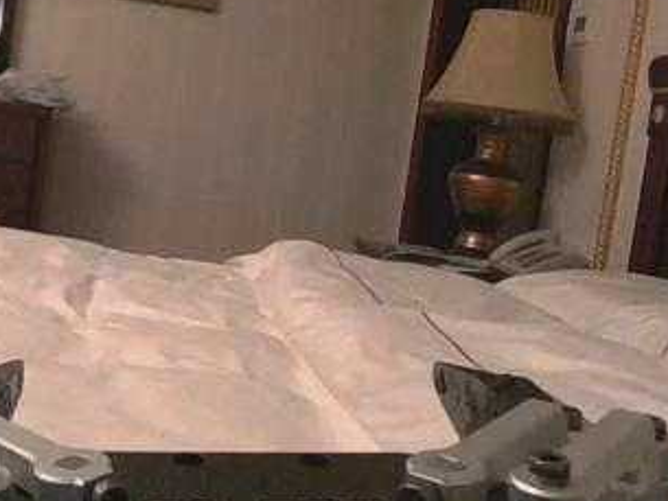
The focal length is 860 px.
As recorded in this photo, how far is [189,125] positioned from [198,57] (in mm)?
302

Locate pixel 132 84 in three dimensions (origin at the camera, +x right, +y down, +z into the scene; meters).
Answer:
(-0.877, -0.727, 3.631)

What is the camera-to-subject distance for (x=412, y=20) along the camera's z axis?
3.915m

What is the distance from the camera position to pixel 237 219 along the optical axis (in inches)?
151.33

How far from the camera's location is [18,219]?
3.109 meters

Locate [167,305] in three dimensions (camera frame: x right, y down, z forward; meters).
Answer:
(-0.248, 0.081, 1.265)

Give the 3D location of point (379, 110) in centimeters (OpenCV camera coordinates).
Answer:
(19.9, -63.9, 393.9)

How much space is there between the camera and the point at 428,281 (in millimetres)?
1631

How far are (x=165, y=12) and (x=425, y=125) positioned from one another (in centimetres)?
124.2

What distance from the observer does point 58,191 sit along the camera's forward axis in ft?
11.866

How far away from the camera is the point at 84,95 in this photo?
3583mm

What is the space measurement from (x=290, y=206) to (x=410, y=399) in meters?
3.094

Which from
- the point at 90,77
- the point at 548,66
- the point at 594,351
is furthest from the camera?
the point at 90,77

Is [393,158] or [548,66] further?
[393,158]

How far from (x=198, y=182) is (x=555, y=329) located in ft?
9.229

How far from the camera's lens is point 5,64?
11.200 ft

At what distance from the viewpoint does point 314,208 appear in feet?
12.888

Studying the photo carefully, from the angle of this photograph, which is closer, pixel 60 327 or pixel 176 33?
pixel 60 327

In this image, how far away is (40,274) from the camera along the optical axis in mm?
1334

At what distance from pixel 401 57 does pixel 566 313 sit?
2423 millimetres

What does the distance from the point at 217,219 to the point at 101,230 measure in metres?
0.519

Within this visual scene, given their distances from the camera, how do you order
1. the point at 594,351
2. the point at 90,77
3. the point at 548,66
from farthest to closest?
the point at 90,77 > the point at 548,66 > the point at 594,351

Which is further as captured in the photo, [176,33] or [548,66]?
[176,33]
